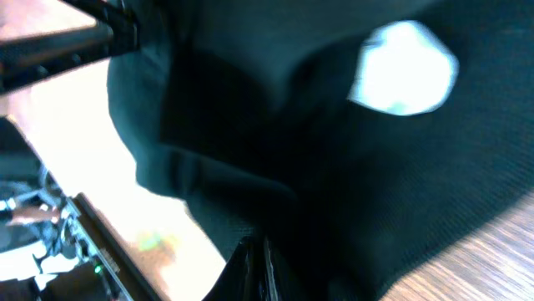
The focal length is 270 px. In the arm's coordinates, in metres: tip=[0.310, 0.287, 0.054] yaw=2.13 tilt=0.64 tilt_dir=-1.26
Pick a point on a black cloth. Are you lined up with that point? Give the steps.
Black cloth: at (364, 185)
Spot straight below the gripper: (329, 193)
Error right in the picture ≈ 0.016 m
Error up in the picture ≈ 0.008 m
Picture right, in the arm's axes = (cos(yaw), sin(yaw)) = (cos(2.13), sin(2.13)) = (-0.531, 0.848)
Picture up, in the arm's axes = (-sin(yaw), cos(yaw)) = (-0.848, -0.531)
Move = error right × picture right + error up × picture up = 0.016 × (-0.531, 0.848) + 0.008 × (-0.848, -0.531) = (-0.015, 0.009) m
Target = tip + move = (0.310, 0.287) + (-0.015, 0.009) = (0.295, 0.296) m
Distance to move = √((-0.015)² + 0.009²) = 0.017 m
Lined up (within 0.02 m)? 0.017 < 0.02, so yes
